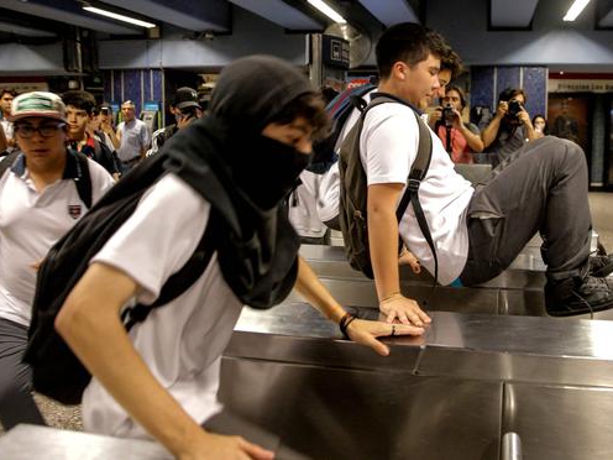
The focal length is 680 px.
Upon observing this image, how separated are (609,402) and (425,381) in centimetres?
40

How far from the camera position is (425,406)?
5.16ft

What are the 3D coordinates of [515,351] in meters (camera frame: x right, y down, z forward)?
(0.46, 0.27, 1.49)

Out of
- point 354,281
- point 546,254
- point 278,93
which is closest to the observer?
point 278,93

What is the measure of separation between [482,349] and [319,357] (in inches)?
15.1

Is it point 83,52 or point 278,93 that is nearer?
point 278,93

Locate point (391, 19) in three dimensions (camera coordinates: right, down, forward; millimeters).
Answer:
(1301, -3236, 10421)

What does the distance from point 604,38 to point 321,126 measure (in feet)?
37.1

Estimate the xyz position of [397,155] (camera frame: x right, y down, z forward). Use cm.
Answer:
(28, -23, 210)

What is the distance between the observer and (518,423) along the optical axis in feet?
4.99

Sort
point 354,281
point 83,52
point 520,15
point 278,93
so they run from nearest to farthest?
point 278,93
point 354,281
point 520,15
point 83,52

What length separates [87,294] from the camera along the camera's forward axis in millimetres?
915

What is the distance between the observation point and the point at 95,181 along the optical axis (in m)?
2.24

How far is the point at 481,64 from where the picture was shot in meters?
11.3

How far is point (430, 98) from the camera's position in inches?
97.2

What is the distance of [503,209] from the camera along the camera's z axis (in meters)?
2.27

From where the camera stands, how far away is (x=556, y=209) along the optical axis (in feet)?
7.34

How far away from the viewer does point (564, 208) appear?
2.22m

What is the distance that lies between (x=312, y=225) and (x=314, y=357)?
224 cm

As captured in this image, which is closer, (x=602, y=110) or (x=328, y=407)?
(x=328, y=407)

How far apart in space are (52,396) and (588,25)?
454 inches

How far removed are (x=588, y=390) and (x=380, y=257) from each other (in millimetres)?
784

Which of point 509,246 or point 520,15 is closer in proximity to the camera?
point 509,246
